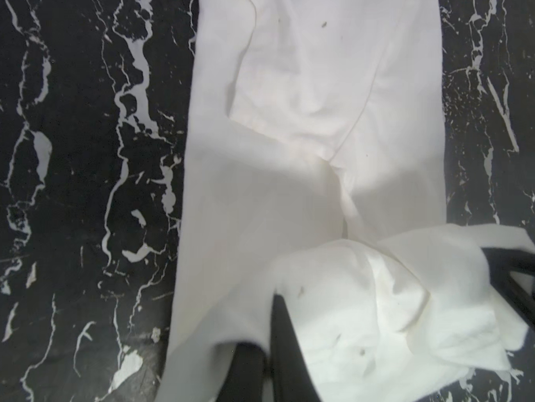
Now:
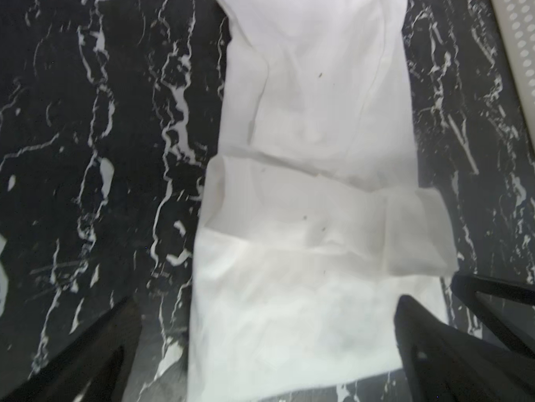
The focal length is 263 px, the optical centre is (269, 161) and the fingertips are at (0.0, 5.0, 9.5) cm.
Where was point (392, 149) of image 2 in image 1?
[413, 123]
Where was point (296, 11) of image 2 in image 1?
out of view
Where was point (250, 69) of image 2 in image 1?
[230, 16]
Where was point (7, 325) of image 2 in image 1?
out of view
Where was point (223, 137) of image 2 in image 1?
[195, 106]
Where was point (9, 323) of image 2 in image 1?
out of view
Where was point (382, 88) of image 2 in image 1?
[404, 42]
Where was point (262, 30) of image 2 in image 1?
out of view
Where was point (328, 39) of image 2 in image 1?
out of view
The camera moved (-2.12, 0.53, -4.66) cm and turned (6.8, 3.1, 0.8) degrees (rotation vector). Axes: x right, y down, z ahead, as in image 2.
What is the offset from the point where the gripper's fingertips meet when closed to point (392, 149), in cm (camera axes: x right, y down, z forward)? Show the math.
Match in image 1: (413, 123)
Lens distortion: small
Without the rotation = (413, 123) rotated by (-6.8, -3.1, -0.8) degrees = (393, 153)
Shift in y = 153 − 149 = 4 px, too small to triangulate
Depth ≈ 28.8 cm
Right of the camera ≈ 13.6 cm
Down from the camera ≈ -1.2 cm
From the fingertips = (right, down, depth) − fingertips = (13.6, -1.2, 28.8) − (0.0, 5.0, 9.5) = (13.6, -6.2, 19.3) cm
Would the fingertips close on that exact spot? no
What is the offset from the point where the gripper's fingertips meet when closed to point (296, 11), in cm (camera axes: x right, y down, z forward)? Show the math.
Match in image 1: out of view, so can't triangulate
Depth ≈ 26.7 cm
Right of the camera ≈ 2.8 cm
Down from the camera ≈ -14.3 cm
From the fingertips = (right, down, depth) − fingertips = (2.8, -14.3, 26.7) − (0.0, 5.0, 9.5) = (2.8, -19.3, 17.2) cm
Would the fingertips close on that exact spot? no
